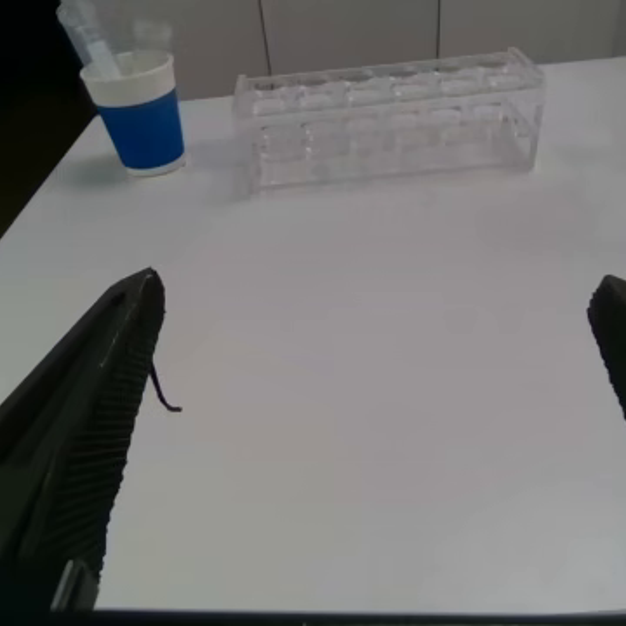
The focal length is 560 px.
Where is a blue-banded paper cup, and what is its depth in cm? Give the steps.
Position in the image: (134, 98)
Edge pixels: (125, 54), (140, 175)
Apparent size = √((140 − 125)² + (175 − 54)²) = 122 px
Real size ≈ 10.0 cm
Distance = focal length × real size / apparent size = 560 × 10.0 / 122 = 45.9 cm
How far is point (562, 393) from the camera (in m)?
0.281
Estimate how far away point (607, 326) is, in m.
0.110
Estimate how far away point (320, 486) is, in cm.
25.4
